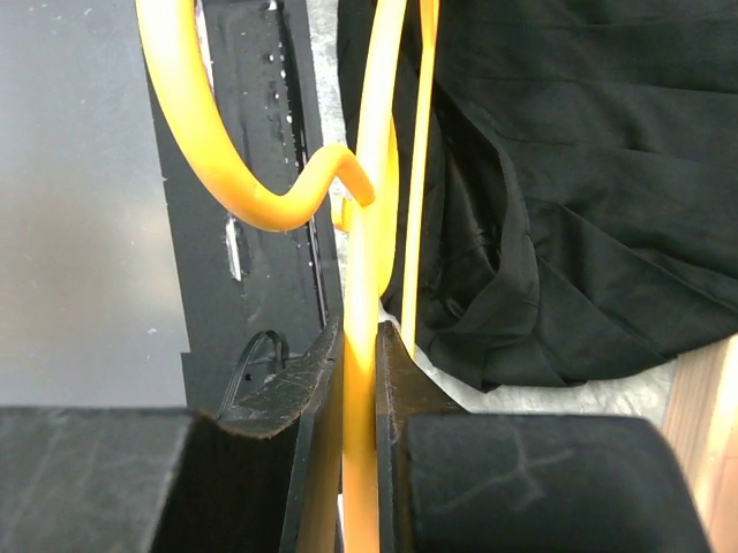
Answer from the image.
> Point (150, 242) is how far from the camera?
15 inches
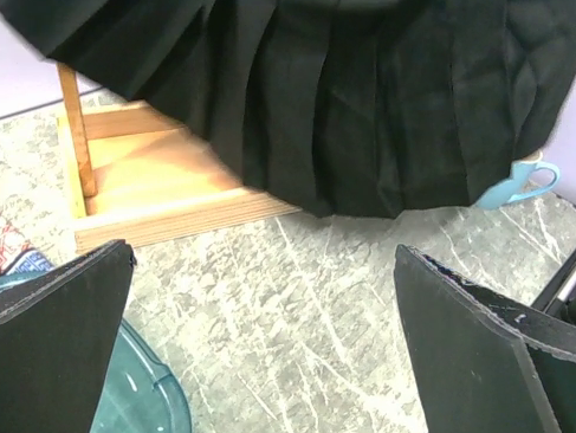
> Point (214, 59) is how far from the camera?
17 inches
